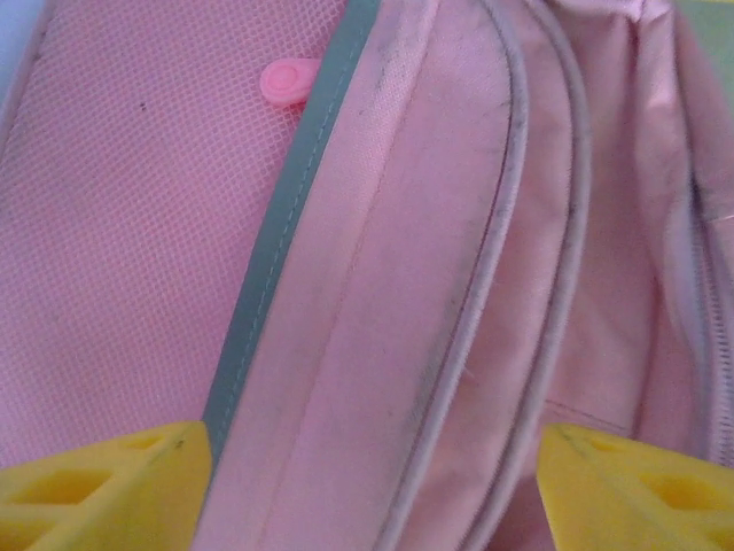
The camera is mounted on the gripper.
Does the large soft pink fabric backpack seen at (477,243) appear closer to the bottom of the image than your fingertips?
no

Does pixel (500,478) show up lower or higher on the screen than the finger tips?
lower

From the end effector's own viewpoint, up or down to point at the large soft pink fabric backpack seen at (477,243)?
up

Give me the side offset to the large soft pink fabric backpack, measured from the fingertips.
right 1 inch

